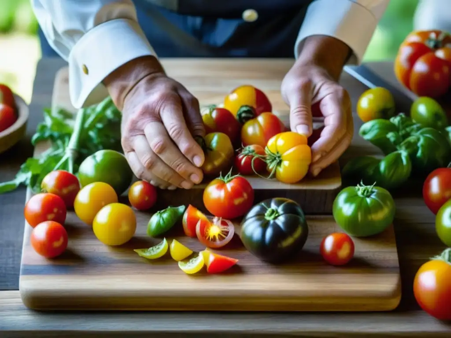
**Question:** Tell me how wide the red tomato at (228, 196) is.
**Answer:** 5.7 cm.

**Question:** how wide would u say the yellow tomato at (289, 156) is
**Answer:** 6.0 cm.

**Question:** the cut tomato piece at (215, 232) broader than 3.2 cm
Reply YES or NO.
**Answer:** YES.

